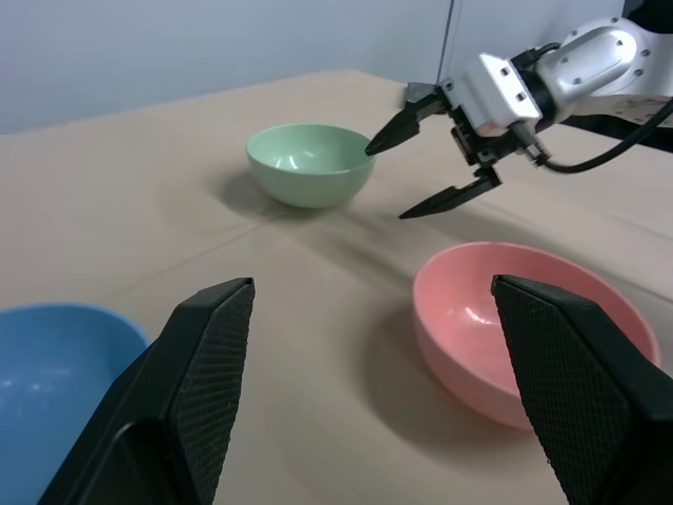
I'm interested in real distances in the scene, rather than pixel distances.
How far would I have to move to get from pixel (395, 448) to pixel (626, 231) in a straight line?
35.5 cm
Tell me the distance from the camera to pixel (446, 266).
29.1 cm
Tell me the distance from the camera to pixel (255, 233).
38.7 cm
am i right that pixel (468, 105) is further from camera than pixel (24, 368)
(Y/N)
Y
How far from pixel (446, 266) is pixel (447, 91)?
12.4 cm
Need depth of pixel (447, 91) from the camera.
29.1 cm
